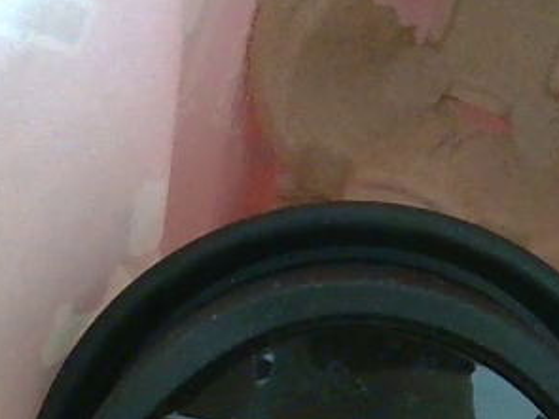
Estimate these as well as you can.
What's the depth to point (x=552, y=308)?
roughly 8.7 cm
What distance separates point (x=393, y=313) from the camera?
roughly 7.6 cm
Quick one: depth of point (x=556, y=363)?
roughly 7.4 cm
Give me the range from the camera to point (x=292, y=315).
roughly 7.7 cm
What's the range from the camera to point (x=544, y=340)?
roughly 8.0 cm
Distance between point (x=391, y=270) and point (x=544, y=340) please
roughly 1.9 cm
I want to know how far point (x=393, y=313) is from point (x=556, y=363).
roughly 1.8 cm
